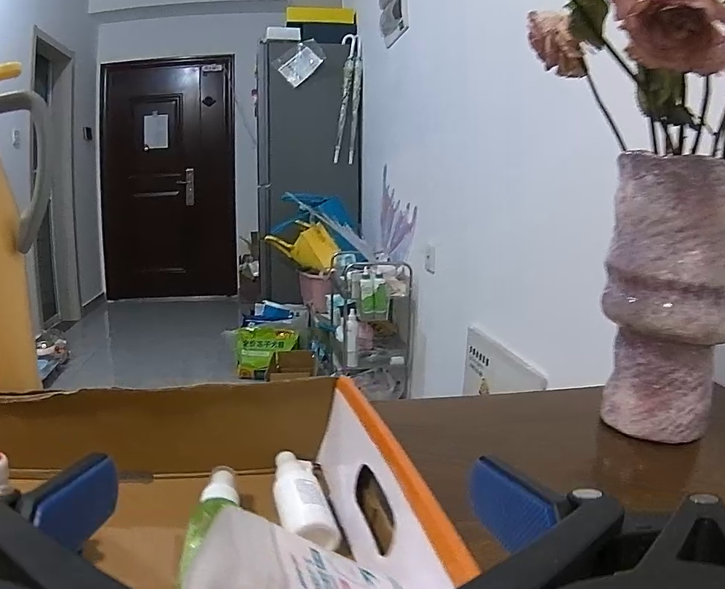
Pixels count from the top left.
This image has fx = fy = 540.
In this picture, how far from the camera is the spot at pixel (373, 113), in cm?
259.4 cm
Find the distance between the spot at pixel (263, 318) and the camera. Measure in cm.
280.3 cm
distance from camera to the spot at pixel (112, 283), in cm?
441.0 cm
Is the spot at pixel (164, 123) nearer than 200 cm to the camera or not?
no
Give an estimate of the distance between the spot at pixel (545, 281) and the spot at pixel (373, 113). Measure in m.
1.761 m
